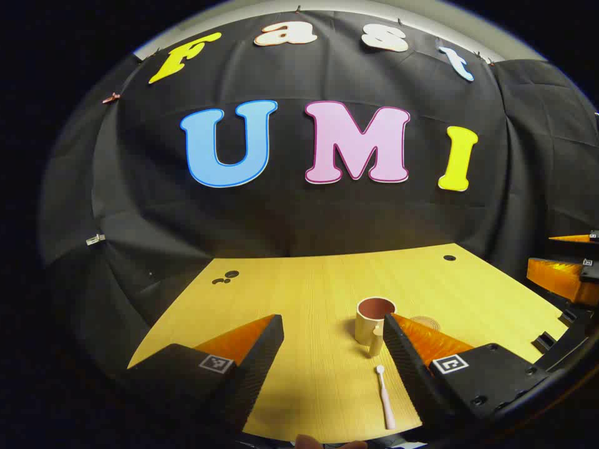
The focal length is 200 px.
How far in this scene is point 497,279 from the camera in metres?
0.385

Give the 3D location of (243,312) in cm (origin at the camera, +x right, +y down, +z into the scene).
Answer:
(-15.4, 25.3, 46.0)

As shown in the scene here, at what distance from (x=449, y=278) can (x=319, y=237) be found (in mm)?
475

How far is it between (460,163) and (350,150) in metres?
0.452

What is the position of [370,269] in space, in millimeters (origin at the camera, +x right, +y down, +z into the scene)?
(231, 171, 614)

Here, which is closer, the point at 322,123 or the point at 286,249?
the point at 322,123

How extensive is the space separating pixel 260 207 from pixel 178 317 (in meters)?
0.469

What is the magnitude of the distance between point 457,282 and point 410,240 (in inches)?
11.49

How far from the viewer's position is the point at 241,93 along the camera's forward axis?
48.8cm

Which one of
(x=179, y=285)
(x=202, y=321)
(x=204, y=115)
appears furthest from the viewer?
(x=179, y=285)

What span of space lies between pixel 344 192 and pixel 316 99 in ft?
1.178

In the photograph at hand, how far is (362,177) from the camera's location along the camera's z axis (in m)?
0.604

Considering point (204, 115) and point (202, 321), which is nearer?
point (202, 321)

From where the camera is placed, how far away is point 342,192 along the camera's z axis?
62.6 cm

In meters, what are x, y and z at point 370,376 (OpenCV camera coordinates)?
(0.109, 0.311, 0.241)

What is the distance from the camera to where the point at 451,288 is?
16.81 inches

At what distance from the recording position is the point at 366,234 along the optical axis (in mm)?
693

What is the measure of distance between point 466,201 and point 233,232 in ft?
3.084

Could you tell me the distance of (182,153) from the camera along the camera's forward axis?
1.823 feet

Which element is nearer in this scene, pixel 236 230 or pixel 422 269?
pixel 422 269

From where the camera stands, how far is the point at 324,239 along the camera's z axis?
2.314 ft

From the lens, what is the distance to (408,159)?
57.1cm

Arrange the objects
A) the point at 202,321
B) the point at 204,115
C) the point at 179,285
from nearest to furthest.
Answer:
the point at 202,321 < the point at 204,115 < the point at 179,285
